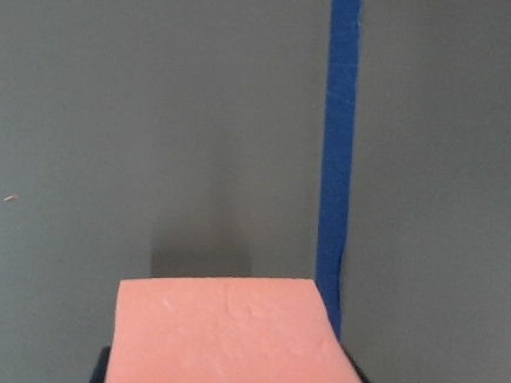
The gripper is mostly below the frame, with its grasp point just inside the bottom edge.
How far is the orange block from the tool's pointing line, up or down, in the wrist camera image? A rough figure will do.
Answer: 2 centimetres up.
